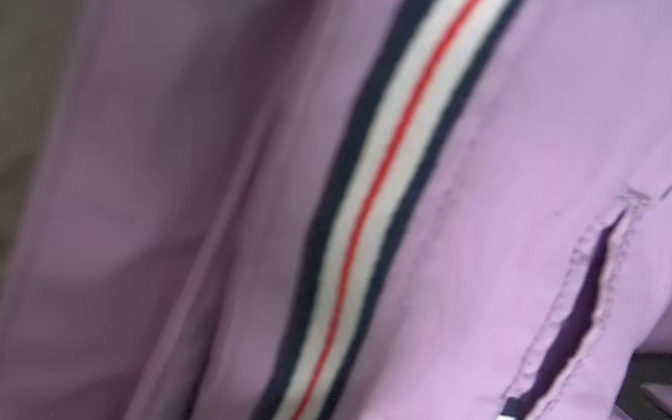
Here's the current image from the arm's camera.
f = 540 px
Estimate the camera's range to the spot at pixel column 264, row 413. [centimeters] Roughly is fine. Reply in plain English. Estimated at 9 cm.
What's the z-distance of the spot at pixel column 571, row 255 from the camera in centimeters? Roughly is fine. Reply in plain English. It's roughly 13 cm from the lens.
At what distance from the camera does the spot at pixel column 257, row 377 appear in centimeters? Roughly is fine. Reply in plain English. 8 cm.
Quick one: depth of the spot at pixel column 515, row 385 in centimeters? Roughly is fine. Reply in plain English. That's 14 cm.
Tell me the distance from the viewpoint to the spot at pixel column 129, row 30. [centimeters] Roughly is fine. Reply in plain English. It's roughly 6 cm from the lens.
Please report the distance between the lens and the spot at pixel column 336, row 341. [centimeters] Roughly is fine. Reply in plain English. Its depth is about 9 cm.
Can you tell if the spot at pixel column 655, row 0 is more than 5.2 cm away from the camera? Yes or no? Yes
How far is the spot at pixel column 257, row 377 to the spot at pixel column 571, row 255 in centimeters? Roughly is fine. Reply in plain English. approx 8 cm
